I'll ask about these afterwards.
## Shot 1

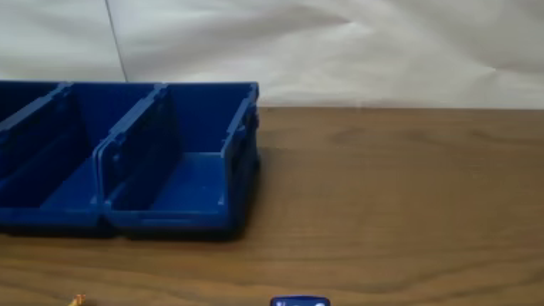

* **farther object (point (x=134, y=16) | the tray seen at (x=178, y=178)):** Point (x=134, y=16)
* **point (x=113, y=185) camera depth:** 0.375 m
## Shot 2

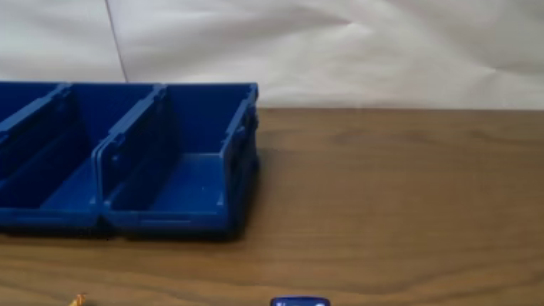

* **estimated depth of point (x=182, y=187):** 0.455 m
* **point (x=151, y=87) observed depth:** 0.481 m
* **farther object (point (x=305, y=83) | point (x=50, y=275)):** Point (x=305, y=83)
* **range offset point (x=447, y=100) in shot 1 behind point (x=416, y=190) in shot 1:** 0.134 m
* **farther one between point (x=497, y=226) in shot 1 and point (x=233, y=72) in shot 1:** Point (x=233, y=72) in shot 1
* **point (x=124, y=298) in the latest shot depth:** 0.341 m
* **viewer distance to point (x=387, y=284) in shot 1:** 0.326 m
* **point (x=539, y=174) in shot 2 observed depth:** 0.437 m
